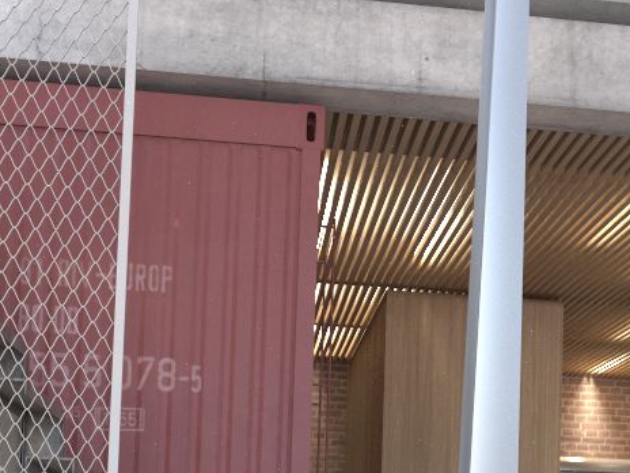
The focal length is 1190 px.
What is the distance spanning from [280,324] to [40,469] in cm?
149

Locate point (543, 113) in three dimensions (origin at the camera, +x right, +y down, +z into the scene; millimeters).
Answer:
(1158, -612, 6203)

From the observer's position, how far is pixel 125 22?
19.9ft

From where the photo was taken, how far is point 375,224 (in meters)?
8.26

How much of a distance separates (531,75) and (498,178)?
4341 millimetres

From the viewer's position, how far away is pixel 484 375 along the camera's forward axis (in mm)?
1829

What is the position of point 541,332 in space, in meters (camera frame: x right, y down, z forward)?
(1.86, 0.76, 9.81)

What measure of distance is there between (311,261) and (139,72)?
3.91 ft

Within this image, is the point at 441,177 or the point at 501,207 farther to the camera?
the point at 441,177

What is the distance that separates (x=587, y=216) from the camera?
7818 millimetres

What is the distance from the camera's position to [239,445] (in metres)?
5.68

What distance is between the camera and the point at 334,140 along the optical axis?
22.2ft

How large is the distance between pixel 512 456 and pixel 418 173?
544cm

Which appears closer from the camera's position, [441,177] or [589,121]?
[589,121]

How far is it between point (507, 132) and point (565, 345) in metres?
10.5

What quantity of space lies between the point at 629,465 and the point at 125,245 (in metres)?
9.51

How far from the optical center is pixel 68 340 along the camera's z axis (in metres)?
5.77

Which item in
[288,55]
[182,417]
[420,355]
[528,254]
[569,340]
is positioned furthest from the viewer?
[569,340]

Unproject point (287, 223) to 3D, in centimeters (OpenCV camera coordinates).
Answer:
(-13, -6, 598)

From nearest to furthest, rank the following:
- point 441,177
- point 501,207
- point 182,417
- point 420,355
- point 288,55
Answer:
point 501,207, point 182,417, point 288,55, point 441,177, point 420,355

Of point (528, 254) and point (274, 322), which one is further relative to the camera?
point (528, 254)

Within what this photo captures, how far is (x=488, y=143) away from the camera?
193 cm

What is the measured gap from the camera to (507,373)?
6.03ft
